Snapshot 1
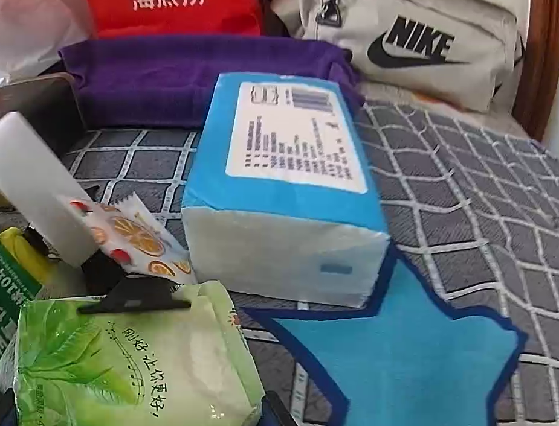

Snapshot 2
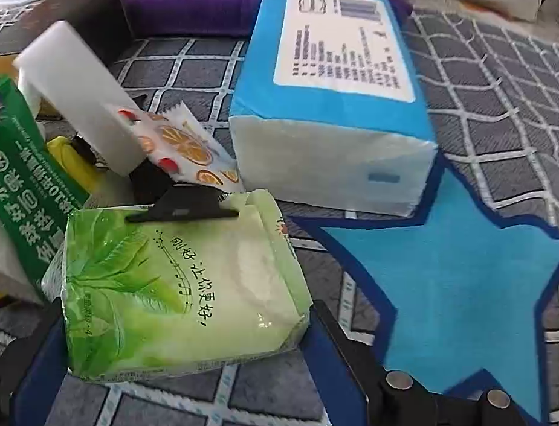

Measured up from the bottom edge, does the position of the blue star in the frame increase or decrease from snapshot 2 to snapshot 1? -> decrease
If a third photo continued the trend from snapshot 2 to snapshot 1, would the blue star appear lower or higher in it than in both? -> lower
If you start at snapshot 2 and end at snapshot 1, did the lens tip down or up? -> up
